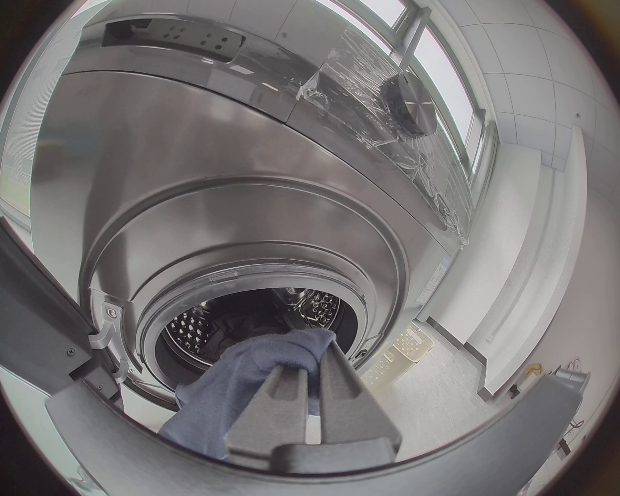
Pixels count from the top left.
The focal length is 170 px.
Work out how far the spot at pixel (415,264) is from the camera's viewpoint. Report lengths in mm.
219mm.
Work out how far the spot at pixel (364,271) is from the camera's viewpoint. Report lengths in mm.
192mm.
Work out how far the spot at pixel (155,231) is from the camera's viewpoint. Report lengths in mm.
92mm.
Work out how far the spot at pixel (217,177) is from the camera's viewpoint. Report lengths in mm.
93mm.
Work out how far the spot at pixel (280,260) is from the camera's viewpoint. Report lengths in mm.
141mm.
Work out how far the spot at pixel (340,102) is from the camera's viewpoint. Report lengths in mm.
90mm.
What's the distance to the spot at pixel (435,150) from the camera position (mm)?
142mm.
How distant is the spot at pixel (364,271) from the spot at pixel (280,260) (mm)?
104mm.
